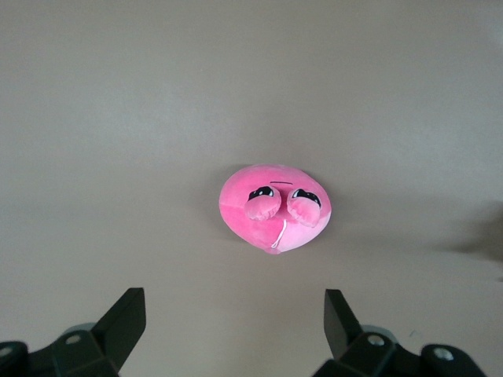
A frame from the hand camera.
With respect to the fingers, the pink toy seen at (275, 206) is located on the right.
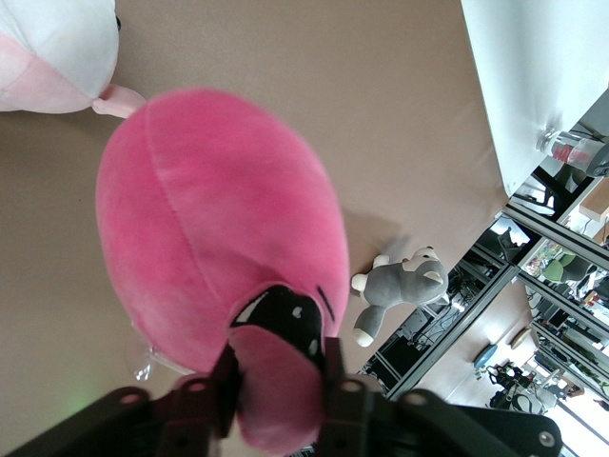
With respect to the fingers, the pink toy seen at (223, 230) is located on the left.
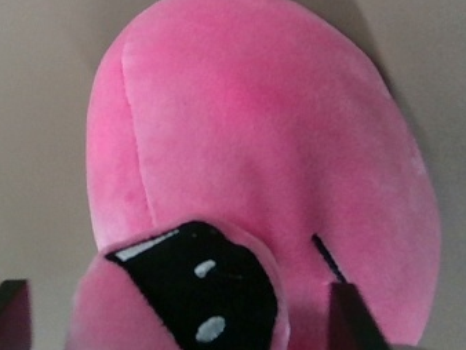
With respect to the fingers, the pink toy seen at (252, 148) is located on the right.
